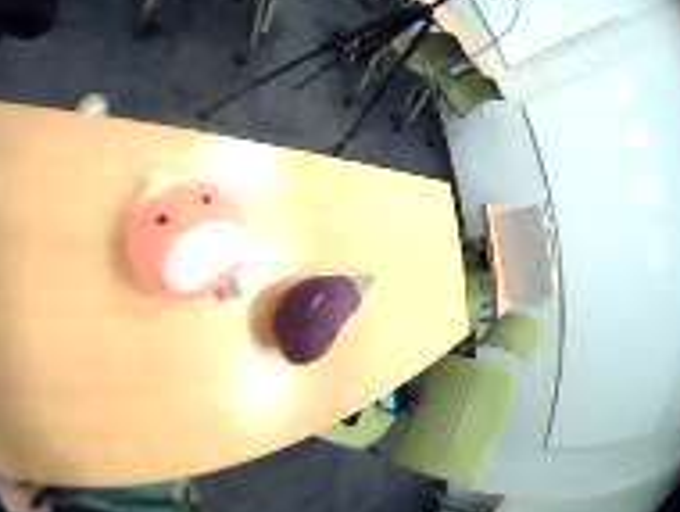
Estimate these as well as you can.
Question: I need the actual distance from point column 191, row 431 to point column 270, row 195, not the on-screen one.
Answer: 30.5 centimeters

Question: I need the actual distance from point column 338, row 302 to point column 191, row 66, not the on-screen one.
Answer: 115.9 centimeters

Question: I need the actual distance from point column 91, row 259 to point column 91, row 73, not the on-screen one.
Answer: 99.1 centimeters

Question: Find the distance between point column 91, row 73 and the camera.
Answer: 55.4 centimeters

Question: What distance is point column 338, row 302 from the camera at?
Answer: 30.5 centimeters

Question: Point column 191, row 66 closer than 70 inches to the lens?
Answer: Yes

